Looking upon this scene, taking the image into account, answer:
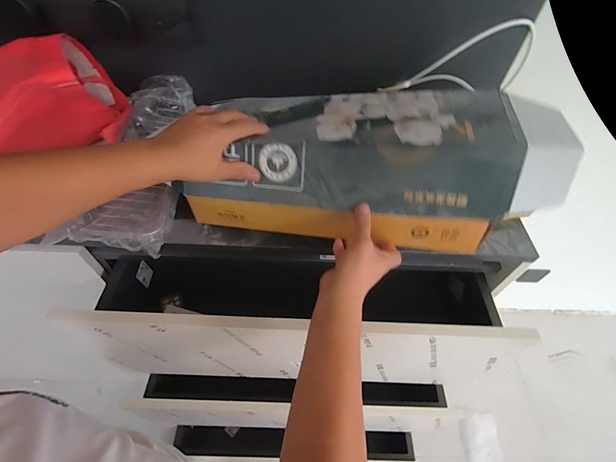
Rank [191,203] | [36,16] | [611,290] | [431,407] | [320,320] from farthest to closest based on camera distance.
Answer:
[611,290] → [431,407] → [36,16] → [191,203] → [320,320]

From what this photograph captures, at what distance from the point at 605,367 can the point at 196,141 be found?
1912mm

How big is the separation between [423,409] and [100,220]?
714 mm

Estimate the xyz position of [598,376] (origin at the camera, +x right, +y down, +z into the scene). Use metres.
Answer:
(1.252, 0.629, 1.371)

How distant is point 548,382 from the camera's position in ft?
4.428

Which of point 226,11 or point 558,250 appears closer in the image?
point 226,11

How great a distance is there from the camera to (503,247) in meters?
0.518

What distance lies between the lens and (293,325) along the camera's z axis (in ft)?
1.527

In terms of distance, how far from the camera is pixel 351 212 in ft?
1.380

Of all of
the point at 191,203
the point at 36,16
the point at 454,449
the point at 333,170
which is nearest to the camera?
the point at 333,170

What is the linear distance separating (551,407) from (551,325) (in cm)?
37.6

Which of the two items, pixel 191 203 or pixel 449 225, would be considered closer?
pixel 449 225

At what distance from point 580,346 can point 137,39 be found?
1.987m

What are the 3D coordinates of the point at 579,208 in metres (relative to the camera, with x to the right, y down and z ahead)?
(1.365, -0.114, 1.603)

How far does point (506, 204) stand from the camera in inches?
15.03

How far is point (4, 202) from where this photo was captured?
28.1cm

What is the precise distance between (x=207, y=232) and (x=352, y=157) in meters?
0.264

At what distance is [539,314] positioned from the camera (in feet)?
4.964

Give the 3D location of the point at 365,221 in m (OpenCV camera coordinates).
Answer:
(0.071, -0.012, 0.396)

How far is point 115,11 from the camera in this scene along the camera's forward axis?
51.9 centimetres

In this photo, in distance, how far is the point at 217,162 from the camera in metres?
0.398

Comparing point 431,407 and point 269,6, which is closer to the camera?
point 269,6

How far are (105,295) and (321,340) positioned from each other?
0.440m
